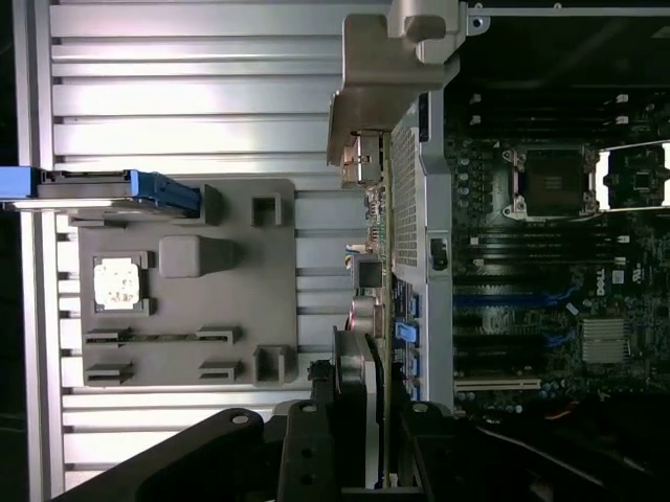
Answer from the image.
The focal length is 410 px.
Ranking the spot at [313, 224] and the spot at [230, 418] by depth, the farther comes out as the spot at [313, 224].
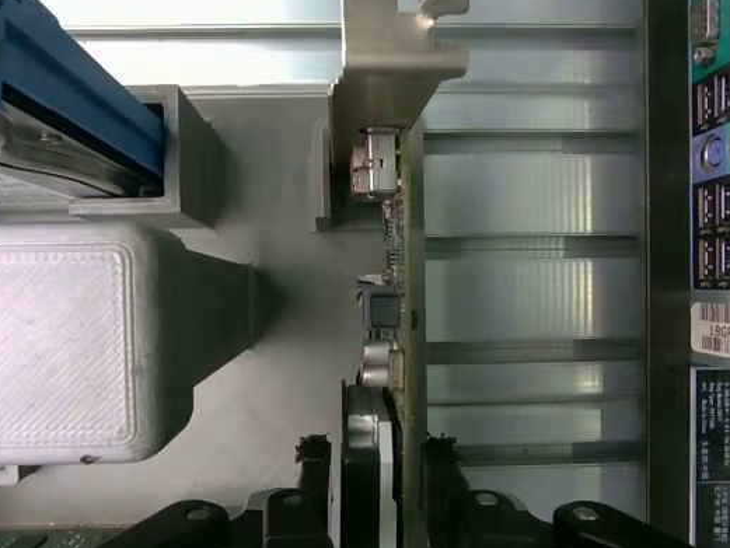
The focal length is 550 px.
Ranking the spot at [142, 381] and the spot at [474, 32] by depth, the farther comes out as the spot at [474, 32].
